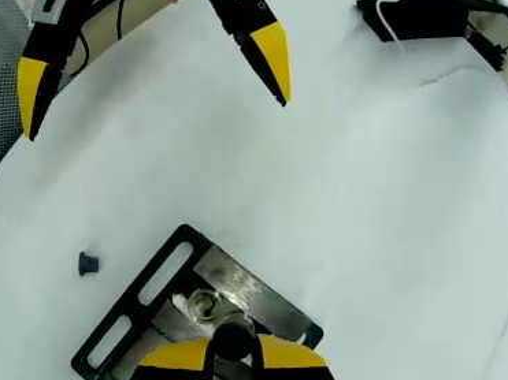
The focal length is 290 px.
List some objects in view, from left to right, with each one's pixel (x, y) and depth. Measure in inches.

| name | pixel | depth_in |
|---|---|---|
| small dark plastic cap | [86, 263] | 7.6 |
| small dark plastic cap | [232, 341] | 4.7 |

